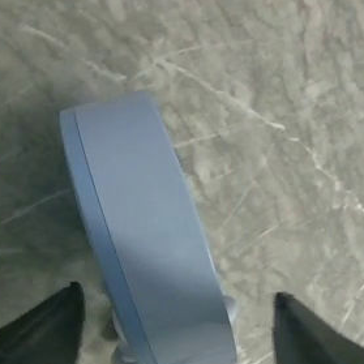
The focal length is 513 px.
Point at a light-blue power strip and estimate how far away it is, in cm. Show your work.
Position in the image: (148, 264)
Edge pixels: (105, 288), (213, 264)
Span in the image = √((213 − 105)² + (288 − 264)²) = 111 px
Actual span ≈ 2.8 cm
Depth = focal length × actual span ÷ span in the image = 513 × 2.8 ÷ 111 = 12.9 cm
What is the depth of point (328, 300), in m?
0.371
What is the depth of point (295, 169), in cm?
29.9
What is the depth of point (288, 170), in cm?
29.6
